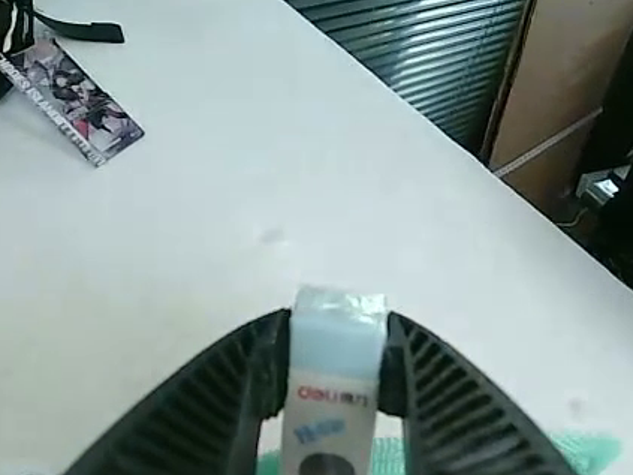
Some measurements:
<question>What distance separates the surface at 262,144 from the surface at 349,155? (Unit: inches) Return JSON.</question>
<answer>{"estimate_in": 3}</answer>
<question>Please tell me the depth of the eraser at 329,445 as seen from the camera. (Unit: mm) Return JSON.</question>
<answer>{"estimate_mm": 139}</answer>
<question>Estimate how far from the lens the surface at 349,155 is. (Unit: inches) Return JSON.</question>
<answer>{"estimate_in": 22}</answer>
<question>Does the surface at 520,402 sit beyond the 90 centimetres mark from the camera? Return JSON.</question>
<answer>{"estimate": false}</answer>
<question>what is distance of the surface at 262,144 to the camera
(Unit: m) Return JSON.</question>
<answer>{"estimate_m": 0.55}</answer>
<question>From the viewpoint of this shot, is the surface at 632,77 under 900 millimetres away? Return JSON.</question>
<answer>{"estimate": false}</answer>
